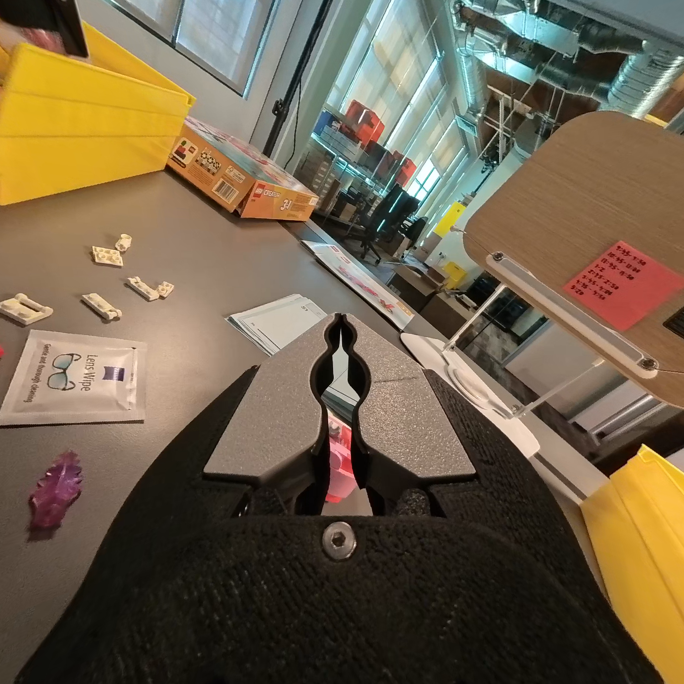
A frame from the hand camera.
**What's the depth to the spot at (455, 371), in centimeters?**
43.3

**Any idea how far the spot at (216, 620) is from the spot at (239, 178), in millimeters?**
470

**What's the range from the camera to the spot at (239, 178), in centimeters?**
40.4

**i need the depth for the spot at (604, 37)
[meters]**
2.412

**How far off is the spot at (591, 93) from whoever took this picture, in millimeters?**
3155

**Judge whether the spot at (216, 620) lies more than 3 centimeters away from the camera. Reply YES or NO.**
YES.

